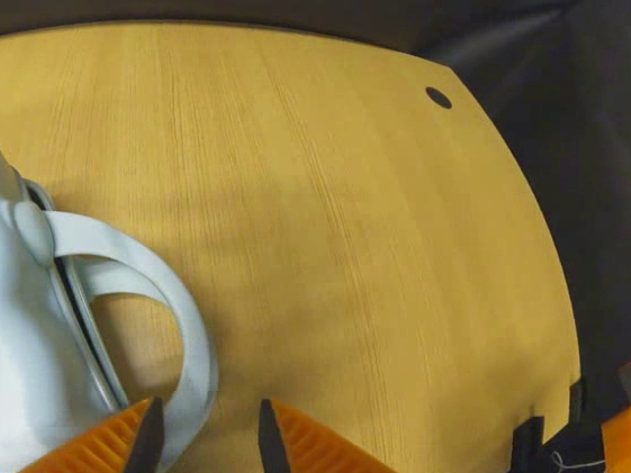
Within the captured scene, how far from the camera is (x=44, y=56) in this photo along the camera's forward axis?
312 millimetres

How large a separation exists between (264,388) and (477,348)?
25.9 centimetres

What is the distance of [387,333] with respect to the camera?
33.0 cm

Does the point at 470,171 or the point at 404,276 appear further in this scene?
the point at 470,171

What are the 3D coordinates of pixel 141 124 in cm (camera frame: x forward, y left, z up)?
(32.2, 17.1, 13.6)

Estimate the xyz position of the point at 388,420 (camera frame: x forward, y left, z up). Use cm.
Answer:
(29.4, -8.0, -19.0)

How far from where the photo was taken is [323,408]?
274 millimetres

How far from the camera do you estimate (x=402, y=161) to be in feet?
1.441

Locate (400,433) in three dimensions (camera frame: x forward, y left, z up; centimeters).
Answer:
(29.4, -9.6, -20.7)

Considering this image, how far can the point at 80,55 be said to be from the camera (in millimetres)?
331

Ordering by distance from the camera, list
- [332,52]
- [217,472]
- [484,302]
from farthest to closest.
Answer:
[332,52]
[484,302]
[217,472]

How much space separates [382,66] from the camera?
1.752 ft

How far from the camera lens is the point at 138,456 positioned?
0.082 m

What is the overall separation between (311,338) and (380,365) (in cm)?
7.8

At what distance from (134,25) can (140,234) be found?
371mm

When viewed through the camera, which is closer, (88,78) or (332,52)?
(88,78)

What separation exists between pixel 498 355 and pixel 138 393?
0.404 metres

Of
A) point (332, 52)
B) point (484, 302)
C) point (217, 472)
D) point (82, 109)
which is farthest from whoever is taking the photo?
point (332, 52)

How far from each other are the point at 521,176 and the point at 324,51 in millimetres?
420

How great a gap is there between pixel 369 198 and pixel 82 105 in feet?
1.094

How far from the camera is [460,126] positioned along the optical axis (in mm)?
551

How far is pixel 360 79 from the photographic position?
19.28 inches

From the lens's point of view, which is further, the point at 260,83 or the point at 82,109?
the point at 260,83
